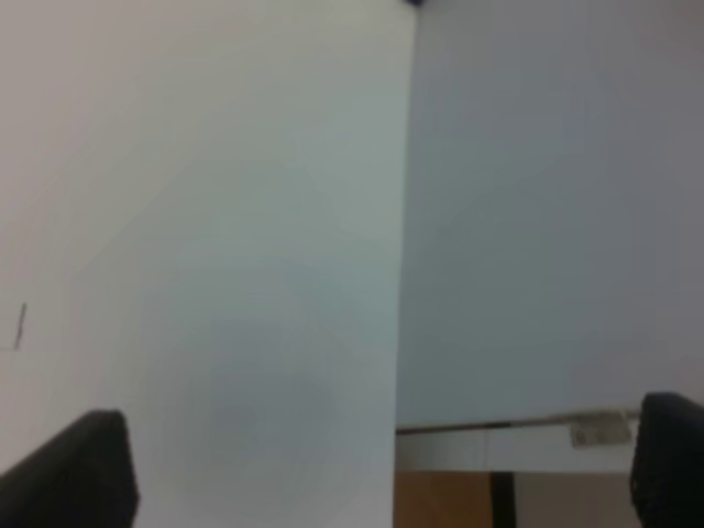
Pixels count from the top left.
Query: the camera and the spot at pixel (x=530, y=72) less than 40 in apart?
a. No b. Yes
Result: b. Yes
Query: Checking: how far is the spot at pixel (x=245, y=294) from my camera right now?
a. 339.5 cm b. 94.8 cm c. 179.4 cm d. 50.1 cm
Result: d. 50.1 cm
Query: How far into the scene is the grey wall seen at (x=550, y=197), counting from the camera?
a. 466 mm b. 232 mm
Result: a. 466 mm
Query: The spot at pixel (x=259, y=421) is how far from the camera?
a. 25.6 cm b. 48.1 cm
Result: b. 48.1 cm
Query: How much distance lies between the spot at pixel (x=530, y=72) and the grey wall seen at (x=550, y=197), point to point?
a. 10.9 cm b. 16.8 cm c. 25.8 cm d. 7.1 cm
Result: a. 10.9 cm
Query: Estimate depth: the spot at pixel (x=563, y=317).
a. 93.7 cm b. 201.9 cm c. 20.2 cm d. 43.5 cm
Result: d. 43.5 cm
